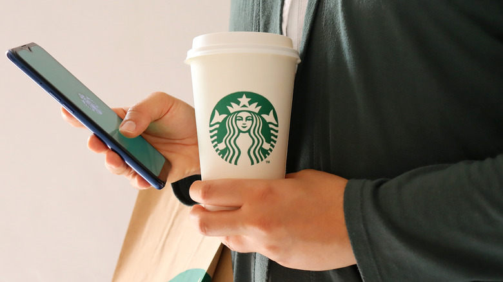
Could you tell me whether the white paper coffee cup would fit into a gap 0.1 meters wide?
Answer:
Yes.
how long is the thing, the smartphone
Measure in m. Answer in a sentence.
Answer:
Measured along its longest side, the smartphone is about 0.168 meters.
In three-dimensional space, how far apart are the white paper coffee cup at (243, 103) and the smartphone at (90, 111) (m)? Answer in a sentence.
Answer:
The straight-line distance between the white paper coffee cup at (243, 103) and the smartphone at (90, 111) is 0.132 meters.
